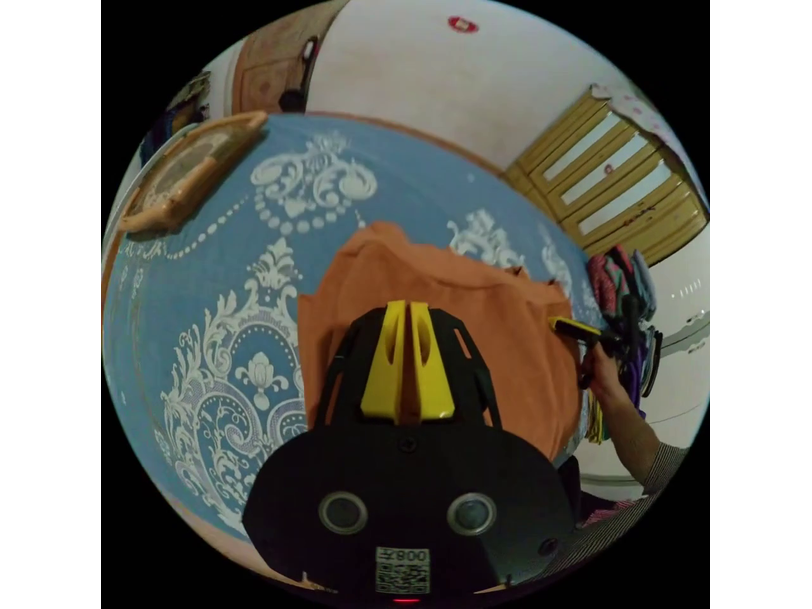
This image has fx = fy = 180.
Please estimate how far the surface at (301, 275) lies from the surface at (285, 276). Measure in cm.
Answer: 2.2 cm
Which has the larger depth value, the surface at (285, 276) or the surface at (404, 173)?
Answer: The surface at (404, 173)
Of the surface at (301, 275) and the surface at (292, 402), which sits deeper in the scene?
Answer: The surface at (301, 275)
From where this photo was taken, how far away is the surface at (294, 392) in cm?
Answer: 17.6 cm
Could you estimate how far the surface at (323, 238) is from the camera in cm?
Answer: 24.4 cm
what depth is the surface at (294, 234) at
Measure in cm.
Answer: 22.8 cm
